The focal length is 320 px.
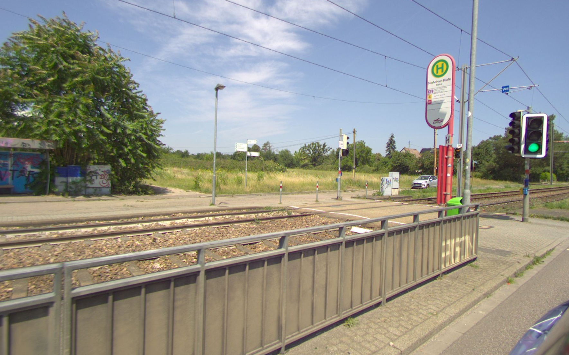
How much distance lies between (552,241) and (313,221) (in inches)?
237

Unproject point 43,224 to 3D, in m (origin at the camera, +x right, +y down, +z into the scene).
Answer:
(-6.06, 1.14, 8.03)

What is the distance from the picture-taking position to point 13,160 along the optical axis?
1432 cm

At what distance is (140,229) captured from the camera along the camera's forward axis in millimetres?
8433

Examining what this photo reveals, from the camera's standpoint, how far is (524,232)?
852 centimetres

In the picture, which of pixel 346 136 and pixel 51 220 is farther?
pixel 346 136

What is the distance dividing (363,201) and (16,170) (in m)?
16.3

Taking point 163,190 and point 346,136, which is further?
point 163,190

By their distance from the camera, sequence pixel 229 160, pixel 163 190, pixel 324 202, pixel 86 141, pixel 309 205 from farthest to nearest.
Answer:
1. pixel 229 160
2. pixel 163 190
3. pixel 86 141
4. pixel 324 202
5. pixel 309 205

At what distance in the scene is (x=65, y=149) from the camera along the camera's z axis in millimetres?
15428

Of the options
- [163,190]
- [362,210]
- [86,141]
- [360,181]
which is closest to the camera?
[362,210]

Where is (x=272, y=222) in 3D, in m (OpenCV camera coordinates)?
(-0.37, 1.33, 9.88)

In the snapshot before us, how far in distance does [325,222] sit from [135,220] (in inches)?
222

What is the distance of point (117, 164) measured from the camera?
17.4 meters

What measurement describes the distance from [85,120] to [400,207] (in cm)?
1446

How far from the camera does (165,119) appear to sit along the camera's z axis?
17367 mm

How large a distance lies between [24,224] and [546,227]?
47.0 ft

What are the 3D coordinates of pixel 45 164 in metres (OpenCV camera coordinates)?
(-11.20, -0.60, 14.90)

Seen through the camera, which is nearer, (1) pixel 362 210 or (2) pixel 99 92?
(1) pixel 362 210

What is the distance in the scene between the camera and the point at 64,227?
311 inches

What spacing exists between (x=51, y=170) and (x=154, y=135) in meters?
5.26

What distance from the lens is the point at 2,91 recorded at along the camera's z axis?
1318cm

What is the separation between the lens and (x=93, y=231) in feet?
26.1
